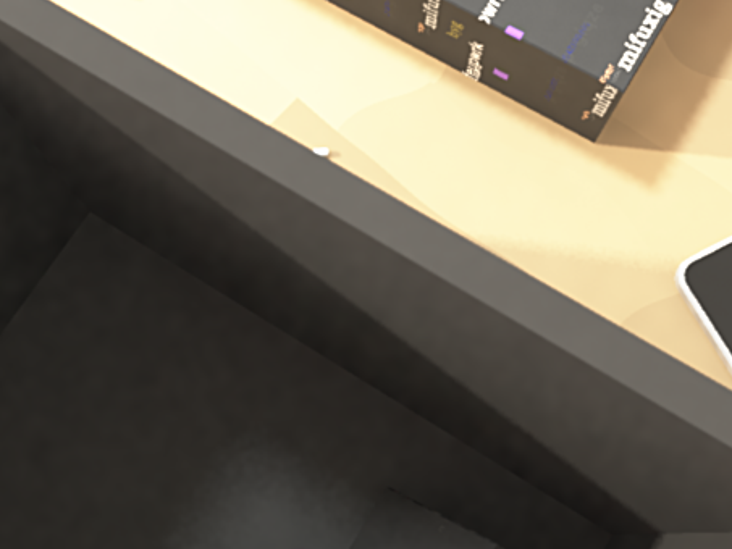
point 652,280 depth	449 mm
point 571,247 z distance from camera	453 mm
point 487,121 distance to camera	470 mm
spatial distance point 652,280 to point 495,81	119 mm
